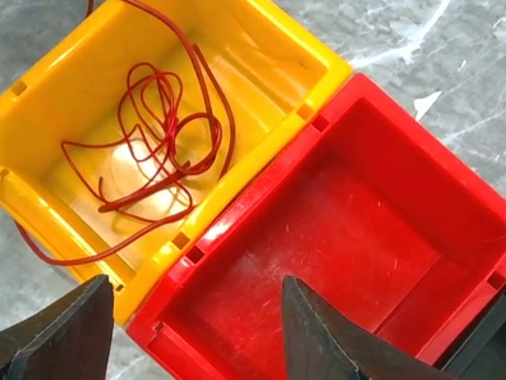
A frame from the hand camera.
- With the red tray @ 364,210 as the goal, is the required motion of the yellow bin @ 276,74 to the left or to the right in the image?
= right
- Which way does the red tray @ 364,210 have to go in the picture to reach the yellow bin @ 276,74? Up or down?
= up
